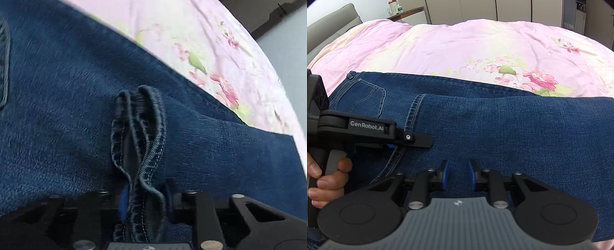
- measured depth of the hems at column 139, row 134: 6.0 inches
- d(the hems at column 139, row 134, the spot at pixel column 273, row 4): 112.3 inches
- camera-to-spot at pixel column 42, row 28 distance: 5.7 inches
- the spot at pixel column 306, row 148 distance to camera: 32.7 inches
- the spot at pixel column 273, row 4 z-depth: 81.4 inches
- the spot at pixel column 261, row 93 z-depth: 23.3 inches
- measured depth of the spot at pixel column 254, row 20: 89.6 inches
